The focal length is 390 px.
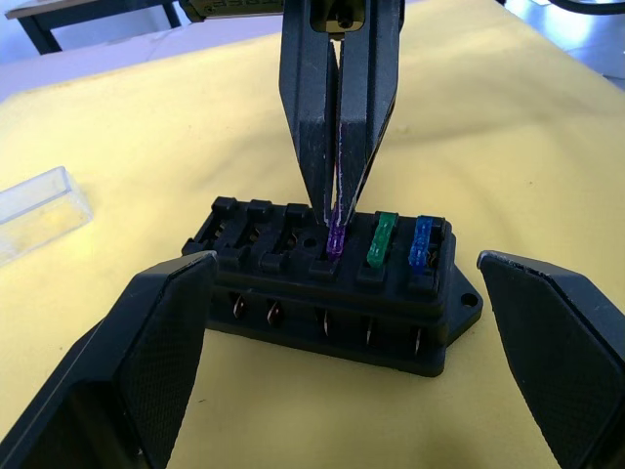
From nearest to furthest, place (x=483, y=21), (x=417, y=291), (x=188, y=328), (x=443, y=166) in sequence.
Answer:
(x=188, y=328) < (x=417, y=291) < (x=443, y=166) < (x=483, y=21)

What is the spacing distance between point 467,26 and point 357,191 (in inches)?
10.91

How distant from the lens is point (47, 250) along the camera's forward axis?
198 mm

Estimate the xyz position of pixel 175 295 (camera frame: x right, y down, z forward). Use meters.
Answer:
(-0.026, 0.012, 0.073)

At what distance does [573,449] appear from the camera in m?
0.065

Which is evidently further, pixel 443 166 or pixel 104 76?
pixel 104 76

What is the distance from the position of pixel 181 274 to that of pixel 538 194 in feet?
0.505

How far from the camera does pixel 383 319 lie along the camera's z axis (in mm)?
115

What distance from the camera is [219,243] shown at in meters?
0.134

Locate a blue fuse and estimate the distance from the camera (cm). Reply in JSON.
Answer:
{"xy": [423, 241], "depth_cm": 11.6}

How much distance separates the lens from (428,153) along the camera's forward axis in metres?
0.199

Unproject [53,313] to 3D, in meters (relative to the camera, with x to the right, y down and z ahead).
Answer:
(-0.112, 0.034, 0.165)

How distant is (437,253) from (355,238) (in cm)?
2.6

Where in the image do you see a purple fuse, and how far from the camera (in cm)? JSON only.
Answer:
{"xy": [337, 235], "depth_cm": 12.4}

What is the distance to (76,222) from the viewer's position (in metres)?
0.209

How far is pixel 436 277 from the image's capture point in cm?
11.1

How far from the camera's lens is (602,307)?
66 millimetres

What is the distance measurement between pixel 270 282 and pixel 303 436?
0.152ft

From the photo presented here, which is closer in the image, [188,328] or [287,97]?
[188,328]

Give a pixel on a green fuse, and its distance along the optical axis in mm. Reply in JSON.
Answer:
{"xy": [383, 239], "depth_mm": 119}
